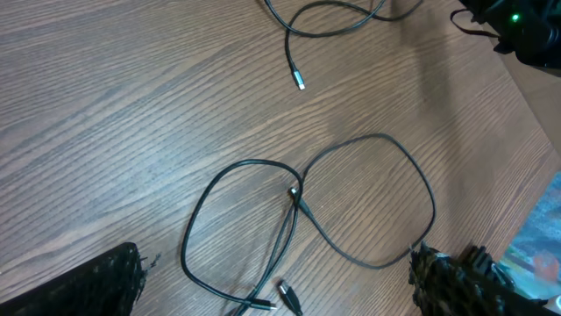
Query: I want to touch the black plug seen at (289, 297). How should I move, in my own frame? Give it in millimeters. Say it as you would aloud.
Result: right by eleven millimetres, down by two hundred thirty-three millimetres, forward by one hundred sixty-six millimetres
